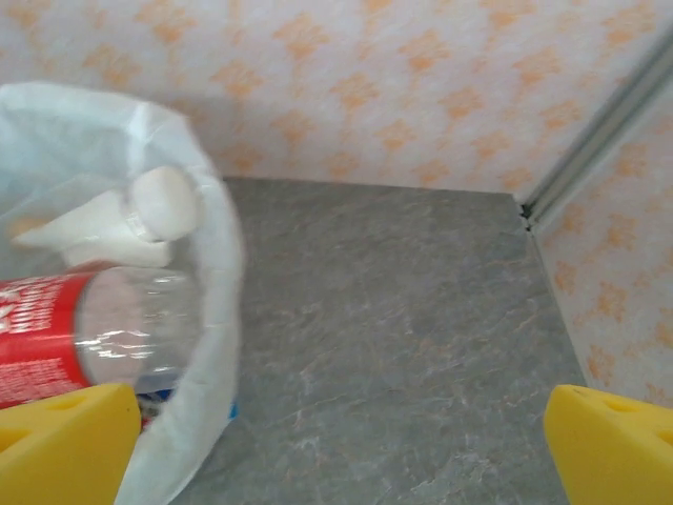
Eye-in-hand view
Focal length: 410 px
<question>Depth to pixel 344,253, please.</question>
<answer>Pixel 344,253 sits about 57.0 centimetres away.</answer>
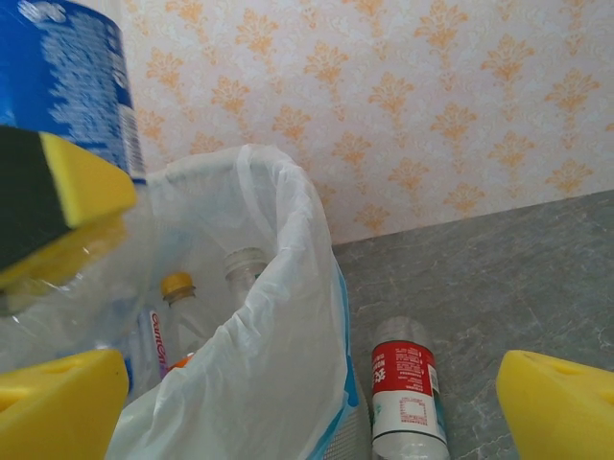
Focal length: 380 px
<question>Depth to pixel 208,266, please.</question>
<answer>Pixel 208,266 sits about 37.7 centimetres away.</answer>
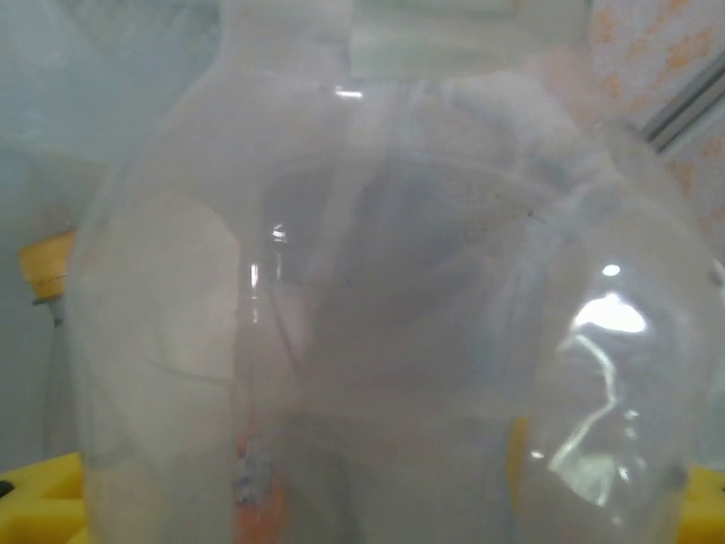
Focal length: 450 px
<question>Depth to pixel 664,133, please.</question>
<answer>Pixel 664,133 sits about 57.4 centimetres away.</answer>
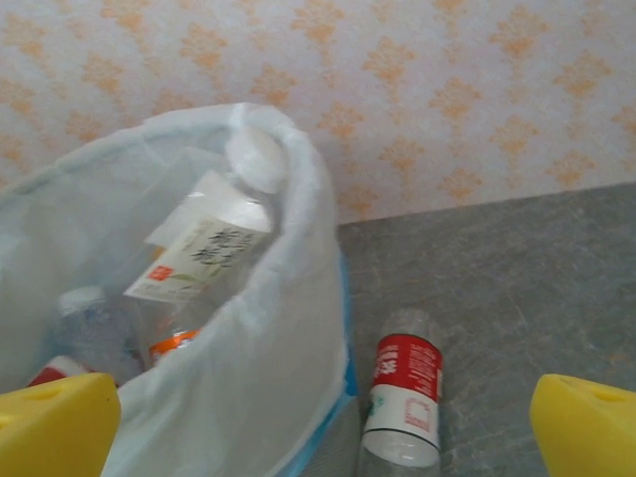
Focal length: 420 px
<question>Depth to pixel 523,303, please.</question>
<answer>Pixel 523,303 sits about 44.9 centimetres away.</answer>
